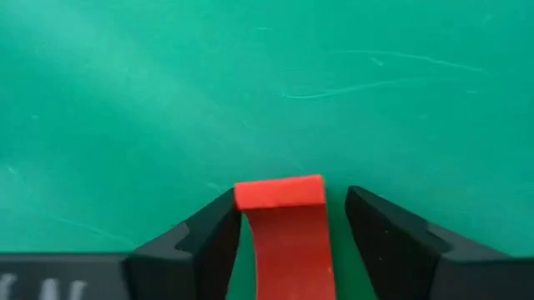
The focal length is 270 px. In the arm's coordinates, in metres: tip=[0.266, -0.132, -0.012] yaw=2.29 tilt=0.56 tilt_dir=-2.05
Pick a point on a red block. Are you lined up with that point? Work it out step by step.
Red block: at (282, 225)
Spot straight below the gripper: (294, 197)
Error right in the picture ≈ -0.002 m
Error up in the picture ≈ -0.010 m
Picture right, in the arm's axes = (cos(yaw), sin(yaw)) = (cos(2.29), sin(2.29)) = (-0.659, 0.752)
Picture up, in the arm's axes = (-sin(yaw), cos(yaw)) = (-0.752, -0.659)
Move = error right * picture right + error up * picture up = -0.002 * (-0.659, 0.752) + (-0.010) * (-0.752, -0.659) = (0.009, 0.005) m
Goal = tip + move = (0.266, -0.132) + (0.009, 0.005) = (0.275, -0.127) m
Distance to move = sqrt(0.009^2 + 0.005^2) = 0.010 m
Lined up (within 0.02 m)? 0.010 < 0.02, so yes
